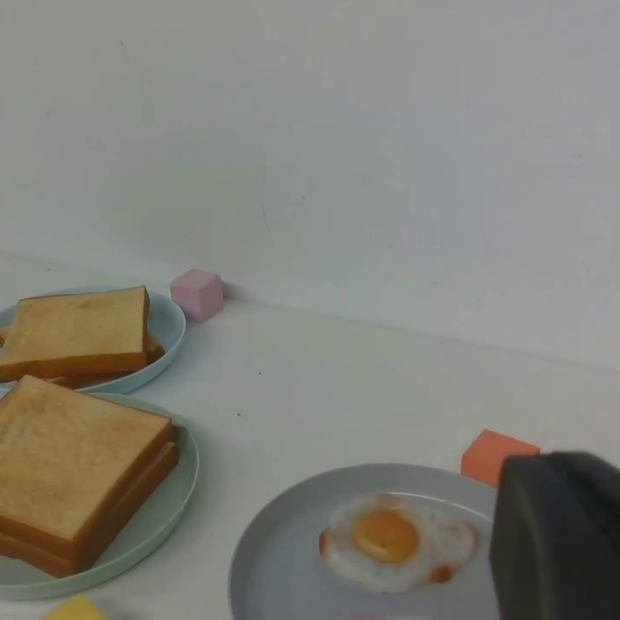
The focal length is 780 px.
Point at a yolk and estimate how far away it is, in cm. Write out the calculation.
Position in the image: (386, 536)
Endpoints: (363, 515), (408, 559)
Span in pixels = √((408 − 363)² + (559 − 515)²) = 63 px
Actual span ≈ 3.7 cm
Distance = focal length × actual span / span in pixels = 780 × 3.7 / 63 = 45.8 cm
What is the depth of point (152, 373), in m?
0.625
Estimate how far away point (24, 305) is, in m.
0.688
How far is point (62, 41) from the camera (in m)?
0.716
